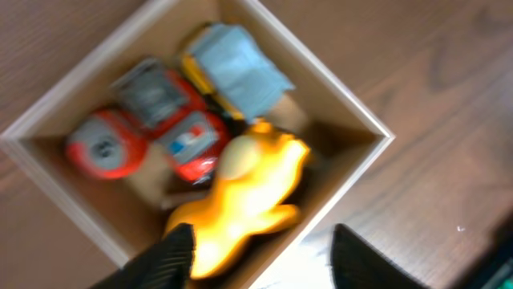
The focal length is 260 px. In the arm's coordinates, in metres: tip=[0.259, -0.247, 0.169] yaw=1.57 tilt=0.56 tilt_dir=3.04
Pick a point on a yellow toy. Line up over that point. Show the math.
Yellow toy: pixel (241, 212)
Spot straight below the gripper: (247, 204)
Offset right in the picture ≈ -0.005 m
Offset up in the picture ≈ -0.006 m
Picture right, in the arm's axes = (cos(yaw), sin(yaw)) = (cos(1.57), sin(1.57)) = (0.001, 1.000)
Picture up, in the arm's axes = (-sin(yaw), cos(yaw)) = (-1.000, 0.001)
Move = offset right · picture right + offset up · picture up = -0.005 · (0.001, 1.000) + (-0.006) · (-1.000, 0.001) = (0.006, -0.005) m
Goal = tip + move = (0.259, -0.247) + (0.006, -0.005) = (0.265, -0.252) m
Distance to move = √(0.006² + (-0.005)²) = 0.008 m
Lined up to begin with (within 0.02 m)? 0.008 < 0.02, so yes
